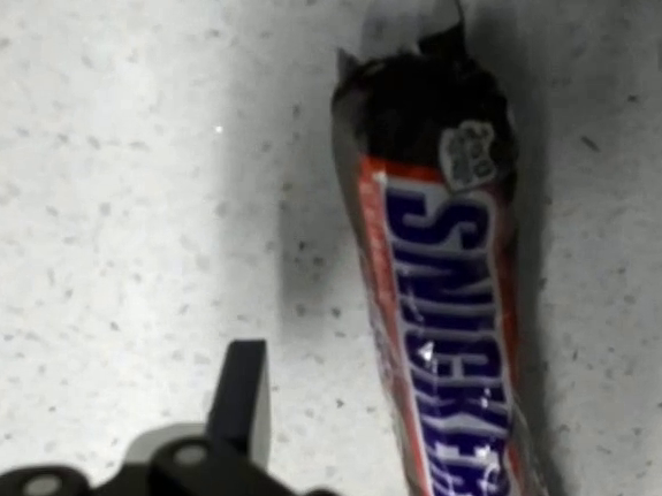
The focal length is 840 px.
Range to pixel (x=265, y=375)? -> 14.3 cm
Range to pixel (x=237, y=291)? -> 17.6 cm
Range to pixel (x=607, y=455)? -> 19.0 cm
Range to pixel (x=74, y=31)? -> 15.4 cm
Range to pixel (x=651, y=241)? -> 16.8 cm
